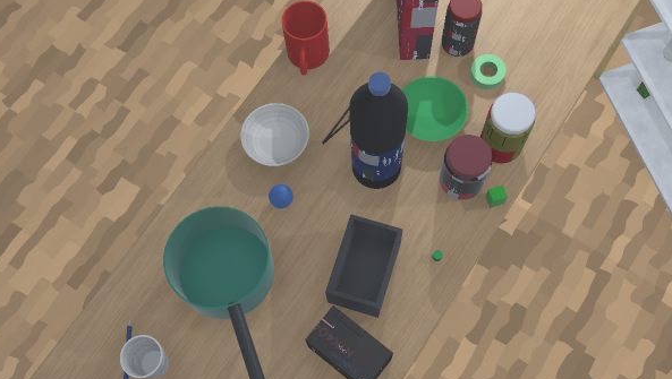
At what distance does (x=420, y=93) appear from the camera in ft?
4.624

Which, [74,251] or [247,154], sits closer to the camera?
[247,154]

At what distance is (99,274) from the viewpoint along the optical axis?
226.7 centimetres

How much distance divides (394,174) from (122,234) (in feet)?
4.057

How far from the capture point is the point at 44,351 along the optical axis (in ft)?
7.195

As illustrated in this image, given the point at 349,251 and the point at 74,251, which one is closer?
the point at 349,251

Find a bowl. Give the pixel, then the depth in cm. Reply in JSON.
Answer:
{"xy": [274, 135], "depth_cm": 139.8}

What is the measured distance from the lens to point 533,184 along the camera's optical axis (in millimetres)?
2317

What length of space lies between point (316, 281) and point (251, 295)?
13.9 centimetres

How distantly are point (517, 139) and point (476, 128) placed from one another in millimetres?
135

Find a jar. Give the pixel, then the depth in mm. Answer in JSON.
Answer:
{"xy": [461, 24], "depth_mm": 1343}

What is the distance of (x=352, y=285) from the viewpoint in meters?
1.296

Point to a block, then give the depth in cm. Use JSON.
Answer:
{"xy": [496, 196], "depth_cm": 130.8}

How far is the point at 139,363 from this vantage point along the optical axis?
1.254m

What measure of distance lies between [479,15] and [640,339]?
1.234 m

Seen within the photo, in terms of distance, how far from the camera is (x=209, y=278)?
130.8cm

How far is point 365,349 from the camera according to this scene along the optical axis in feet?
3.884

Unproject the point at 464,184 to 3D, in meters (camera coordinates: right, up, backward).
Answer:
(0.211, 0.007, -1.274)

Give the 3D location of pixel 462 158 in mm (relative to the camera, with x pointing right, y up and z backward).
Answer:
(205, 49, -1250)
